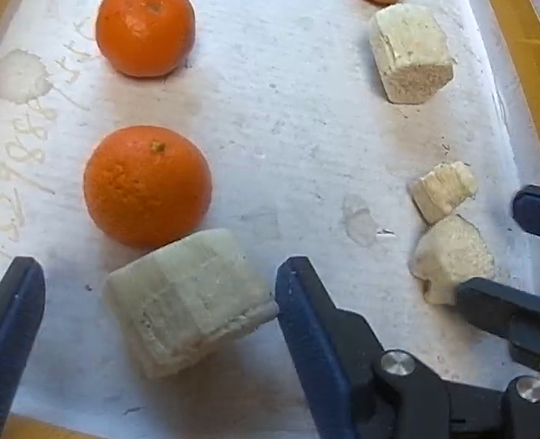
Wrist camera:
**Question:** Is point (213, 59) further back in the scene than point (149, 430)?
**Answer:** yep

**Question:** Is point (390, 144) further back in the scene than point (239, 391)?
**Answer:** yep

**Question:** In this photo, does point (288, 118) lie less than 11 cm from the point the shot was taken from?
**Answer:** nope

